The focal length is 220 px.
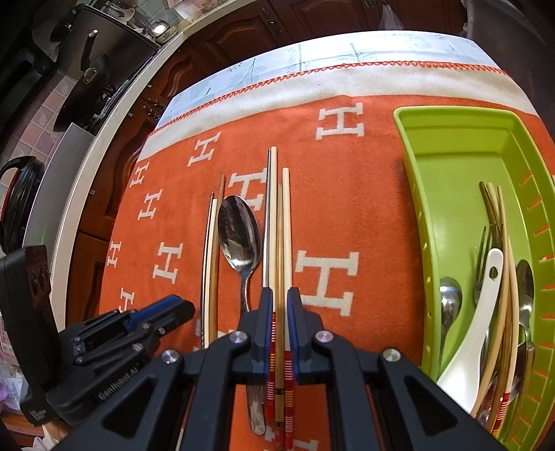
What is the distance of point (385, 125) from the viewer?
16.9 cm

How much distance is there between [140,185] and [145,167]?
37mm

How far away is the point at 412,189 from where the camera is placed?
0.434ft

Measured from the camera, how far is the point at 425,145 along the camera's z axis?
0.439ft

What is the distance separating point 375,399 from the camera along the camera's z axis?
2.18 inches

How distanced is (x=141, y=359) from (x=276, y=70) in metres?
0.379

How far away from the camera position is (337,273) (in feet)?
0.485

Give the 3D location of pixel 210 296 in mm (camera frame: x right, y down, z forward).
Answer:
(-59, 63, 183)

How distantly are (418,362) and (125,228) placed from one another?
409mm

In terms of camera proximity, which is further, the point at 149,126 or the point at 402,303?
the point at 149,126

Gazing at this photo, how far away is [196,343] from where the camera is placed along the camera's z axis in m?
0.176

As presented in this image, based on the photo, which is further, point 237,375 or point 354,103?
point 354,103

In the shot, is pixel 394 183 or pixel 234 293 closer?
pixel 394 183

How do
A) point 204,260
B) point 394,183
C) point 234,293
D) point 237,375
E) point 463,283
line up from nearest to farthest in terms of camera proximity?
1. point 237,375
2. point 463,283
3. point 394,183
4. point 234,293
5. point 204,260

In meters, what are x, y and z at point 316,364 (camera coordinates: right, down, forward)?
(0.014, 0.050, 0.068)

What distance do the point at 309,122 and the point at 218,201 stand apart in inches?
4.81

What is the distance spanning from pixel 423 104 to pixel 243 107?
218 mm

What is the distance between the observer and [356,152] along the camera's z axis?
0.173m

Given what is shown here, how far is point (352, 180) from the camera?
16.6cm

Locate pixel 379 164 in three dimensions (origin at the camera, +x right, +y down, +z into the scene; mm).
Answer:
(82, -50, 161)

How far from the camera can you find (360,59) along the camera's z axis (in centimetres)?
22.0

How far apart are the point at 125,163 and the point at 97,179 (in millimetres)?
96

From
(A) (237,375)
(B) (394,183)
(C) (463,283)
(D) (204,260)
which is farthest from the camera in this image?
(D) (204,260)
